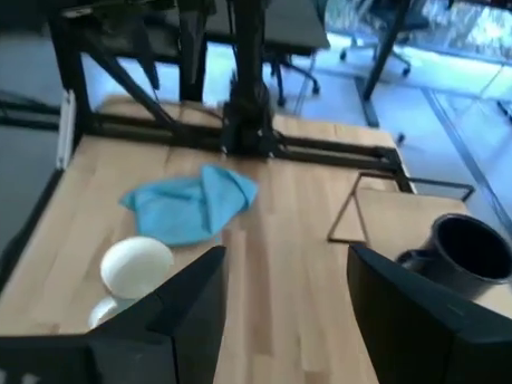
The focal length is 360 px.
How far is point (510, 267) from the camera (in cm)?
41.9
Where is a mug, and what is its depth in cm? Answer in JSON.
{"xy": [137, 259], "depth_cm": 50.7}
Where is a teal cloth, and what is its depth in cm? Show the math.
Position in the image: (185, 208)
Endpoints: (136, 225), (256, 186)
Span in the image = sqrt((256 - 136)^2 + (225 - 186)^2) = 126 px
Real span: about 24.7 cm
Depth = focal length * real span / span in the image = 360 * 24.7 / 126 = 70.6 cm
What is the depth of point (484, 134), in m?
3.02
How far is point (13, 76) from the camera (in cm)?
242.2
